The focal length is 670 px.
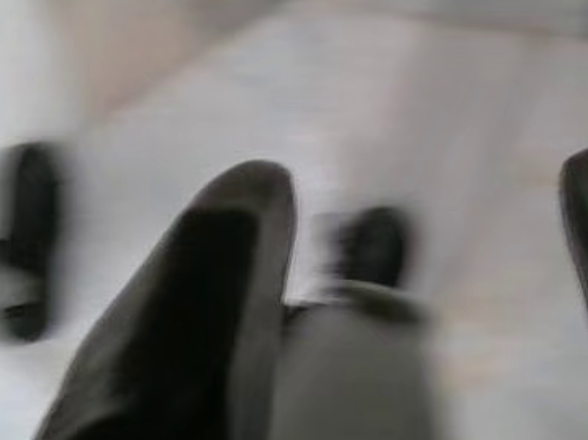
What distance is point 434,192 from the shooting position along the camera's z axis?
61.9 cm

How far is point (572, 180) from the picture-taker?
0.318 feet

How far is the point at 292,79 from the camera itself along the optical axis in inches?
24.21

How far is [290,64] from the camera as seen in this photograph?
613 mm

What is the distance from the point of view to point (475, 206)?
0.62 metres

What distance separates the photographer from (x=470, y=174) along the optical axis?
2.012 feet

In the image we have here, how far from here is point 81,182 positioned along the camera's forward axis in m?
0.65

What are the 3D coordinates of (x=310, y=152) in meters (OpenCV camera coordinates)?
(0.016, -0.064, 0.624)

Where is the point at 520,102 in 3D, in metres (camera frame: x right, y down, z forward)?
(0.213, -0.111, 0.602)

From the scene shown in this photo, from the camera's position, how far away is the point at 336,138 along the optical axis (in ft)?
2.03

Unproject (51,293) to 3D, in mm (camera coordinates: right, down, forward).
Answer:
(-229, 68, 651)

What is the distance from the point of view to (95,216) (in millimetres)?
651
